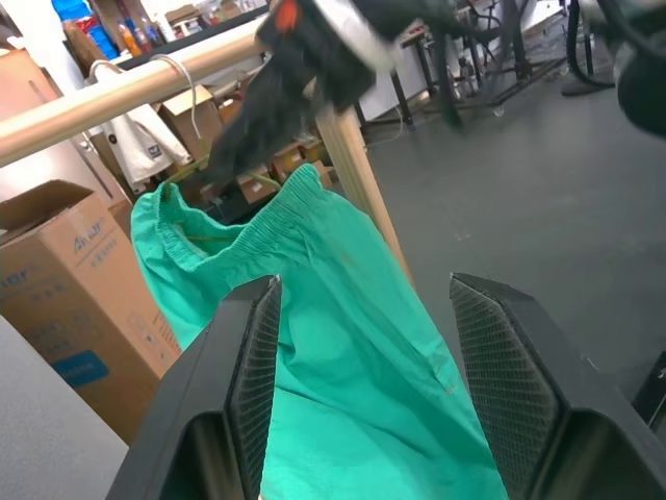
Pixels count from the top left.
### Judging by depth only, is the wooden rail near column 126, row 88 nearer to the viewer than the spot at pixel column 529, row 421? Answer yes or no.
no

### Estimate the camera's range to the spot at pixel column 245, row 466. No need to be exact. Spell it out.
seven centimetres

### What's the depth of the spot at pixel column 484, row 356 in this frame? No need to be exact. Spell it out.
eight centimetres

